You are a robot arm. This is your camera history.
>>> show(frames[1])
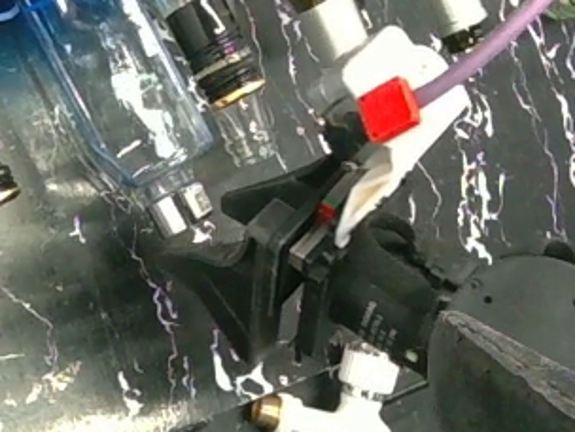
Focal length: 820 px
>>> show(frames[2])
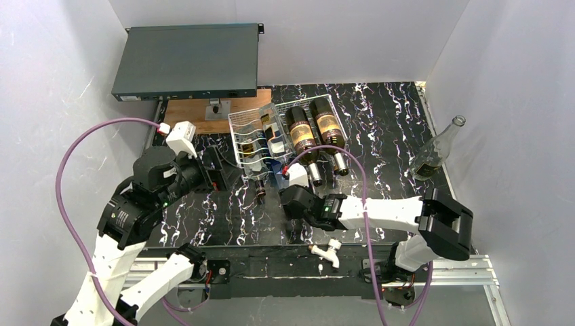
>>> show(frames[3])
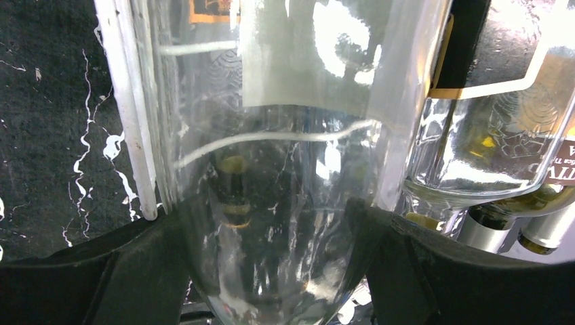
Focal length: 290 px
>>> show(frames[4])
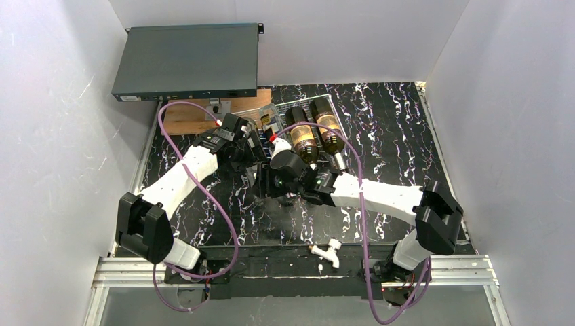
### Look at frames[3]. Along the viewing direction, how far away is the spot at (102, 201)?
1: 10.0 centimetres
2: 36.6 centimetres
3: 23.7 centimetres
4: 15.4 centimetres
3

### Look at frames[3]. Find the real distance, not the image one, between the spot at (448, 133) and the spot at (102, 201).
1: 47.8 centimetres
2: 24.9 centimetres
2

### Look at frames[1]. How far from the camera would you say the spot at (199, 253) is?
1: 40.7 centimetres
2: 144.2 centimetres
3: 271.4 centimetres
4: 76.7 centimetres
1

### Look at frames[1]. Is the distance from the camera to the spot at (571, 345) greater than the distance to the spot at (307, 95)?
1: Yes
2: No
2

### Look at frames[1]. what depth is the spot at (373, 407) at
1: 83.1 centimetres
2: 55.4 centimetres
2

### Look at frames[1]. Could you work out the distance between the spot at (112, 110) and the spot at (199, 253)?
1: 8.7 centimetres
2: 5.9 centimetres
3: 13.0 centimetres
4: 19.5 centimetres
1

